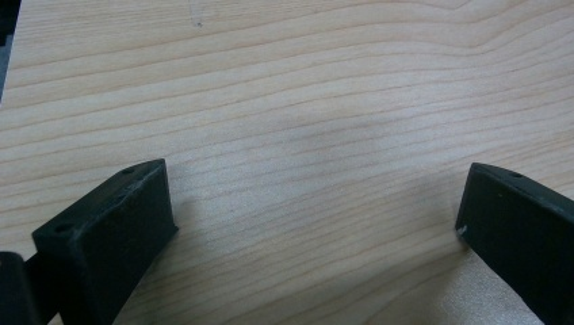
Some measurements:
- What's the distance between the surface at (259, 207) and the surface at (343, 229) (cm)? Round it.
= 4
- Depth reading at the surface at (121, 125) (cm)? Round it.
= 14
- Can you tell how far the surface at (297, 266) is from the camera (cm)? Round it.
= 12
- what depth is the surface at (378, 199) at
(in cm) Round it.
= 13
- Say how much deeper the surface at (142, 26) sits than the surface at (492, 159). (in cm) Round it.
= 2
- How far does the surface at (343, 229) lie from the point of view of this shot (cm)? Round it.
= 12
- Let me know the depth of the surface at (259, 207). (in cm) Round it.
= 13
